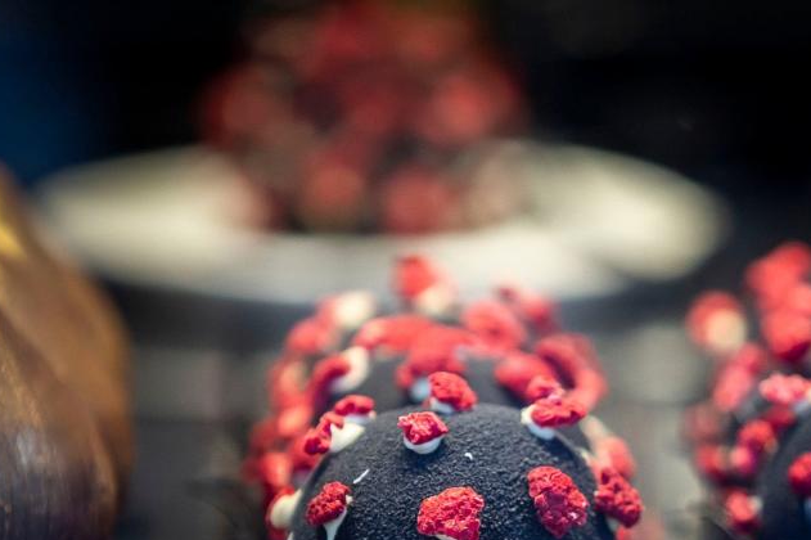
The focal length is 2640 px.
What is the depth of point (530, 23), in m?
0.947
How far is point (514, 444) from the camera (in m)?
0.513
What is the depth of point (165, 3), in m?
0.916
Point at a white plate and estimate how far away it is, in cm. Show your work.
Pixel: (240, 261)
Endpoints: (55, 230), (724, 230)
Span in the image = 724 - 55 = 669 px
Real span: about 21.8 cm
Distance from the camera = focal length * real span / span in the image = 2640 * 21.8 / 669 = 86.0 cm
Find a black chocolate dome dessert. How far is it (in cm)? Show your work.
Pixel: (447, 508)
Endpoints: (274, 523), (632, 489)
Span in the image = sqrt((632 - 274)^2 + (523 - 489)^2) = 360 px
Real span: about 6.9 cm
Distance from the camera = focal length * real span / span in the image = 2640 * 6.9 / 360 = 50.6 cm
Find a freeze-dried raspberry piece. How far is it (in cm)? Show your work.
Pixel: (557, 500)
Endpoints: (536, 467), (573, 526)
Span in the image = sqrt((573 - 536)^2 + (526 - 467)^2) = 70 px
Real span: about 1.3 cm
Distance from the camera = focal length * real span / span in the image = 2640 * 1.3 / 70 = 49.0 cm
